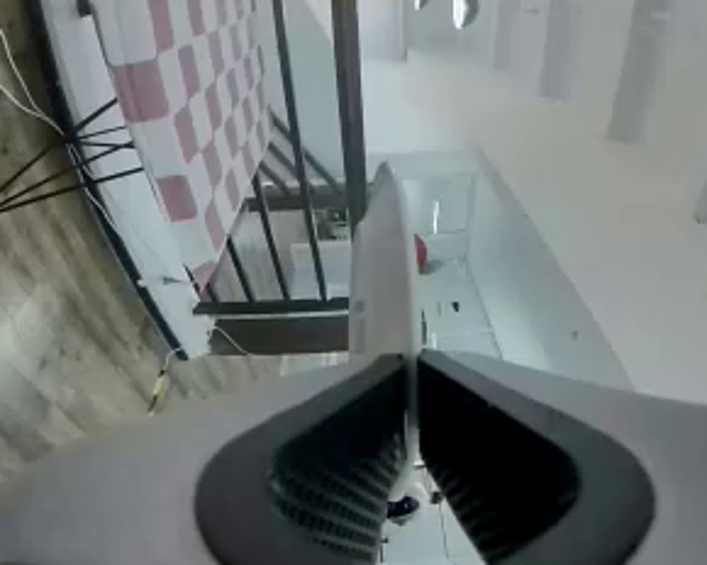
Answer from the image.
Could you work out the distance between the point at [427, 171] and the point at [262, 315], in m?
3.01

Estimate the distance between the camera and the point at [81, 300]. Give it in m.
1.31

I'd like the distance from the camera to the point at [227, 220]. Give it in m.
0.79

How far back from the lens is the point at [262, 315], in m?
2.03

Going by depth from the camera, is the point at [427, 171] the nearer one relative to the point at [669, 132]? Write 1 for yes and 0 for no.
0

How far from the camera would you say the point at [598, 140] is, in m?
3.30

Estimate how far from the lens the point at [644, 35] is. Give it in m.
2.41

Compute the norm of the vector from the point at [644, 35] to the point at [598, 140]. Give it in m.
1.24

